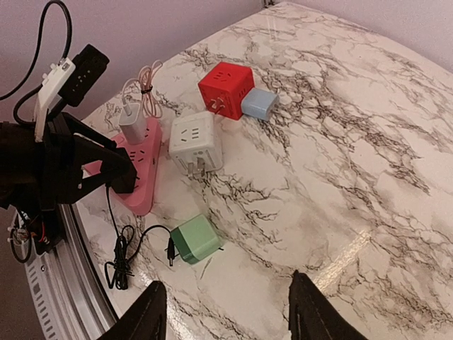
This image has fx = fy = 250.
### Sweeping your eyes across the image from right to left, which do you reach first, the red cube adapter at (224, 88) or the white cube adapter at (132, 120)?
The red cube adapter.

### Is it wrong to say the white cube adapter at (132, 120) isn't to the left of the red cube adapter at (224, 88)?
Yes.

